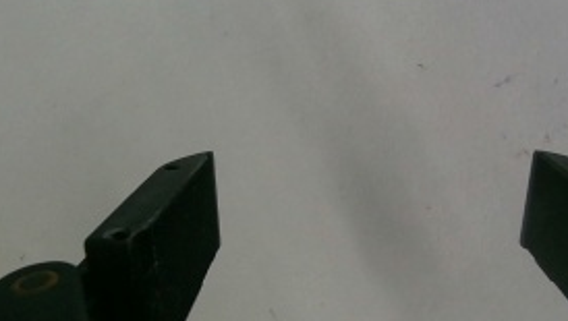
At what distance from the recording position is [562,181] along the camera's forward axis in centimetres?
8.3

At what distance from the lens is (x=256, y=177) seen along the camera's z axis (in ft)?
0.559

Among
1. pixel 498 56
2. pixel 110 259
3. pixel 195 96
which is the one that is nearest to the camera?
pixel 110 259

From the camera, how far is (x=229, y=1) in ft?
0.545

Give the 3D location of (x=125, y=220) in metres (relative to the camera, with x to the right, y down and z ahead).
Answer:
(-0.025, 0.009, 0.073)

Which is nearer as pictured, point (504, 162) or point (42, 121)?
point (504, 162)

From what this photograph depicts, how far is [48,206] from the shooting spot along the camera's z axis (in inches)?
7.38

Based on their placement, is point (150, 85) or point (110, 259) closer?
point (110, 259)

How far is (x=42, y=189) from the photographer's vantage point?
187 millimetres

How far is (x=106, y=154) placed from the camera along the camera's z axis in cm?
18.1

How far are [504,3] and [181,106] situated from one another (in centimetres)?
12.2

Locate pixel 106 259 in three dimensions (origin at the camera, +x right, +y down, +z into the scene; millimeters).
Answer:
(-25, 14, 68)

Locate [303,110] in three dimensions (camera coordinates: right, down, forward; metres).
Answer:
(0.008, -0.018, 0.165)

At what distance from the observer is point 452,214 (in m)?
0.158

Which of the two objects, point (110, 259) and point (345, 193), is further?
point (345, 193)

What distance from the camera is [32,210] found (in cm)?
18.9

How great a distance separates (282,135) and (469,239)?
0.256 feet

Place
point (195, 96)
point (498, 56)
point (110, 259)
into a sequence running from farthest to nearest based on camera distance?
1. point (195, 96)
2. point (498, 56)
3. point (110, 259)

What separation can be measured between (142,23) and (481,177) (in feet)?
0.451

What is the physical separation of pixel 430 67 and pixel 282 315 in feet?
0.354

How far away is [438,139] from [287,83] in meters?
0.058

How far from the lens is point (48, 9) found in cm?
17.9
